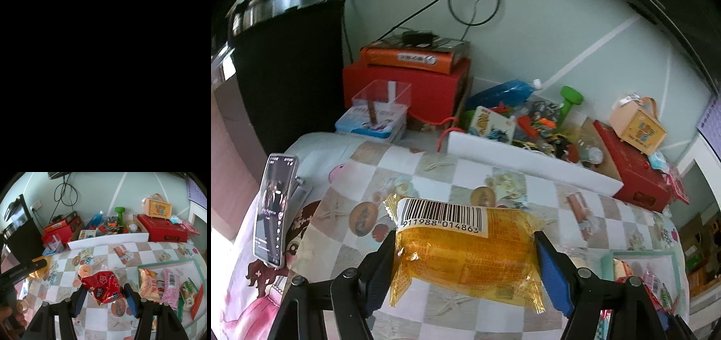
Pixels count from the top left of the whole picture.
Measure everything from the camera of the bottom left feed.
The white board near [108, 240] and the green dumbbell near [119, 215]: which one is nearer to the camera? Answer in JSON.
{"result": "white board"}

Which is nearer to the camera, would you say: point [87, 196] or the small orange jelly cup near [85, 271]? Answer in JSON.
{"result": "small orange jelly cup near [85, 271]"}

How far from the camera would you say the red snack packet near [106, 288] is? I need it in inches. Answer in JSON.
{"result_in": 3.9}

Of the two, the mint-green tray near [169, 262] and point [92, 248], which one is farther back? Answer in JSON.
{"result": "point [92, 248]"}

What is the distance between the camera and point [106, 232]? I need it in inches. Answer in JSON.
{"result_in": 18.7}

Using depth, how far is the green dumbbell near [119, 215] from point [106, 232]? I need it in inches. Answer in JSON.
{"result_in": 7.1}

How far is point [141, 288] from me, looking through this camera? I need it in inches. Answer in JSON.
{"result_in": 6.4}

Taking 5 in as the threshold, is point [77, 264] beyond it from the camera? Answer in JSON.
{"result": true}

